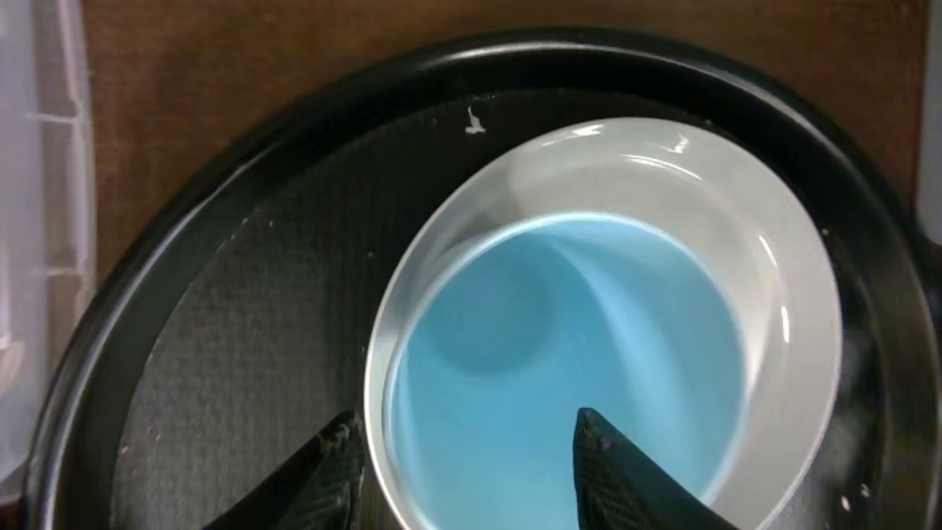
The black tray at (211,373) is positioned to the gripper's left.
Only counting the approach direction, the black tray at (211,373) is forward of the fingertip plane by 6.1cm.
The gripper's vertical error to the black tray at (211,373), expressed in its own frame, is 3.4cm down.
